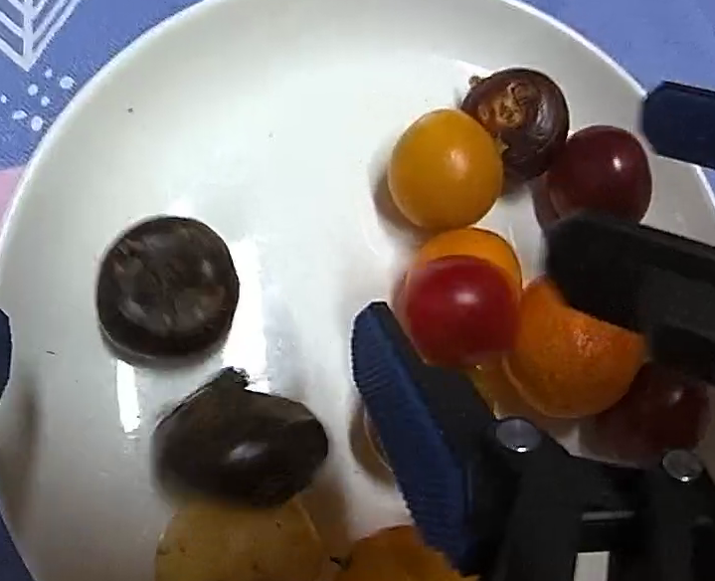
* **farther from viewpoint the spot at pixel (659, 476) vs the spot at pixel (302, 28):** The spot at pixel (302, 28).
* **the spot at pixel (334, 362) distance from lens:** 0.190m.
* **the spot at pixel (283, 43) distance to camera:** 0.198m.
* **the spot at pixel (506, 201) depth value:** 0.218m.
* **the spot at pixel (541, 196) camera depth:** 0.219m.
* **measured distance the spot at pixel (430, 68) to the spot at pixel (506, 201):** 0.057m.
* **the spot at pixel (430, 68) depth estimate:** 0.218m.
